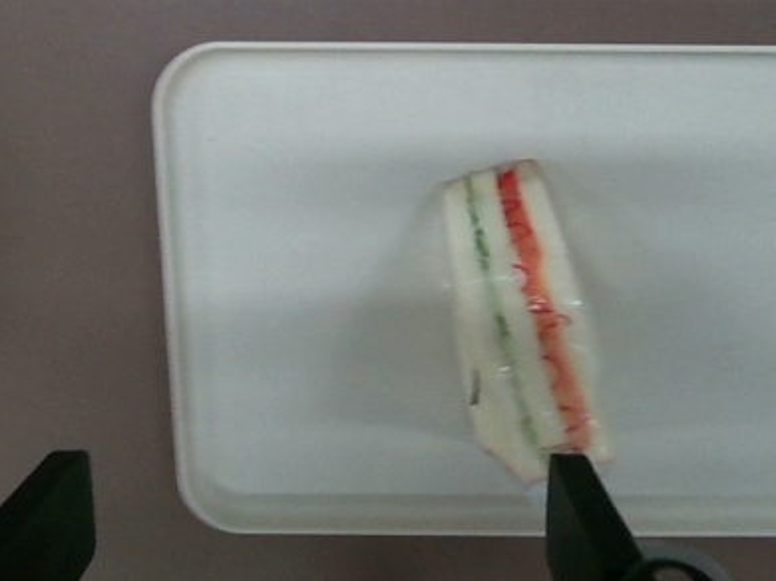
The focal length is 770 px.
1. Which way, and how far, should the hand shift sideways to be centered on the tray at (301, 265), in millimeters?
left by 29
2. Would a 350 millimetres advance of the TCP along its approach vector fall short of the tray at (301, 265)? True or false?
False
